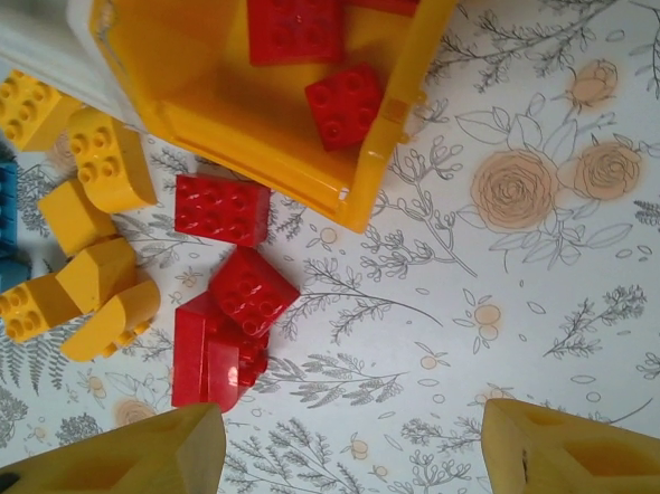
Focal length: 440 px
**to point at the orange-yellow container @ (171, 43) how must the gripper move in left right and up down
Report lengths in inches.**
Left 3.0 in / up 3.0 in

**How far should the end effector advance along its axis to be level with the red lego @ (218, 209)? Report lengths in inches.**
Approx. 5.9 in

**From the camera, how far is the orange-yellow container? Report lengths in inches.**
Approx. 7.5 in

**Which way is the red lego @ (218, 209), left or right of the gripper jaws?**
Left

